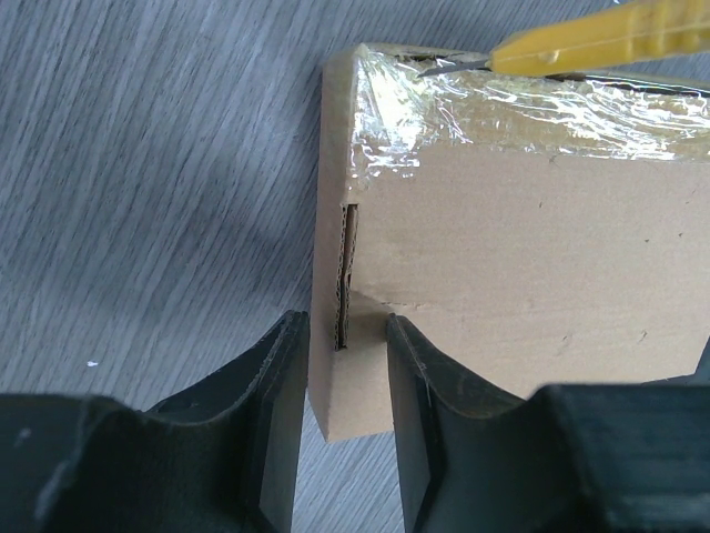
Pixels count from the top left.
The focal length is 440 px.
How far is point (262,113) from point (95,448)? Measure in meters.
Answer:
0.128 meters.
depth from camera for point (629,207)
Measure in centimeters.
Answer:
16.5 centimeters.
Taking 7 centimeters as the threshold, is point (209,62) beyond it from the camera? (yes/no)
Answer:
Yes.
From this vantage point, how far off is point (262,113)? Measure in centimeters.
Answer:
14.2 centimeters.
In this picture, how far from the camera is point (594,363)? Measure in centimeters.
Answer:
19.5 centimeters.
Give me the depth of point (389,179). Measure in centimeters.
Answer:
12.9 centimeters.
